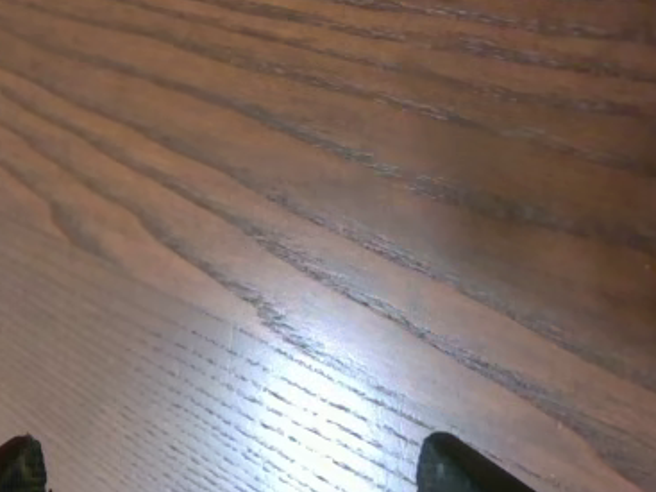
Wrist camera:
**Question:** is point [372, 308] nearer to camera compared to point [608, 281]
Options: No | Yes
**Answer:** No

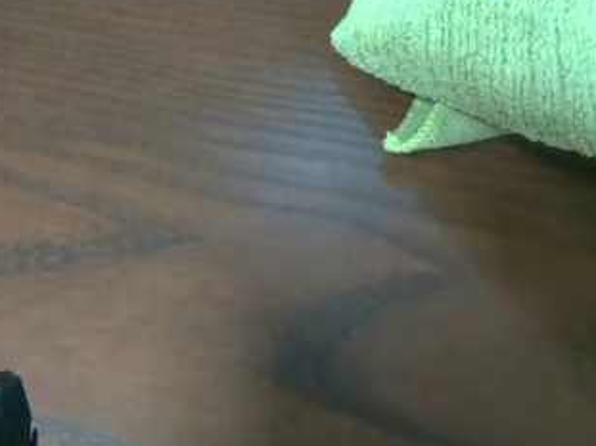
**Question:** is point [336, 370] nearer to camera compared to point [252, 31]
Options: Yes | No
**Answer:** Yes

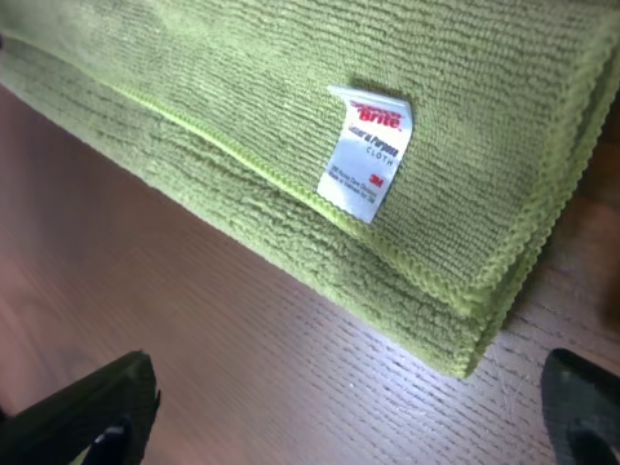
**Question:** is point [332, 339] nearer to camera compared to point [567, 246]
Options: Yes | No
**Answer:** No

